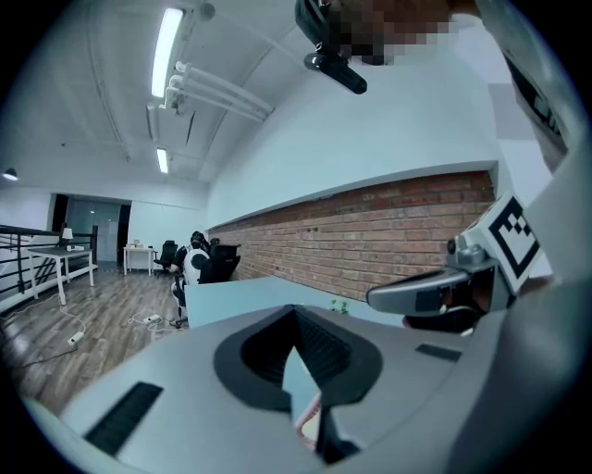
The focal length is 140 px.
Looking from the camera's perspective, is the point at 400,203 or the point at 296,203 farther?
the point at 296,203

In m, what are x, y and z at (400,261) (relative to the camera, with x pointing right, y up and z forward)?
(0.536, -0.131, 0.610)

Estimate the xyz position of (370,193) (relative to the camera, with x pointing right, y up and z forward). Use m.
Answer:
(0.444, 0.250, 0.748)

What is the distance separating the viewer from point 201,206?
422.3cm

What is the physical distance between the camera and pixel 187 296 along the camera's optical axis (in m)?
0.654

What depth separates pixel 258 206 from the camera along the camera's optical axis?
55.96 inches

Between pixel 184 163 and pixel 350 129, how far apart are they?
4.306 meters

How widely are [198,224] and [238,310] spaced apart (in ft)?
15.617

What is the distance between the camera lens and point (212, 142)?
7.672 ft

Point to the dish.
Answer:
(310,421)

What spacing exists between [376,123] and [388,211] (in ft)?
1.631

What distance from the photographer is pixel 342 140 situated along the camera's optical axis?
2.414ft

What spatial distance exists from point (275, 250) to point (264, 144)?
1267 millimetres

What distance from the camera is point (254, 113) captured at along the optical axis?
1458 millimetres

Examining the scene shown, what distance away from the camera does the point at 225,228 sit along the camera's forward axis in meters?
2.834

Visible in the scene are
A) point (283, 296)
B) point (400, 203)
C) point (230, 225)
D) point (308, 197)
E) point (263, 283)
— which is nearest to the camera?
point (400, 203)

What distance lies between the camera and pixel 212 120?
6.049ft

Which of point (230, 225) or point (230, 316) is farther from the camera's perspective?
point (230, 225)
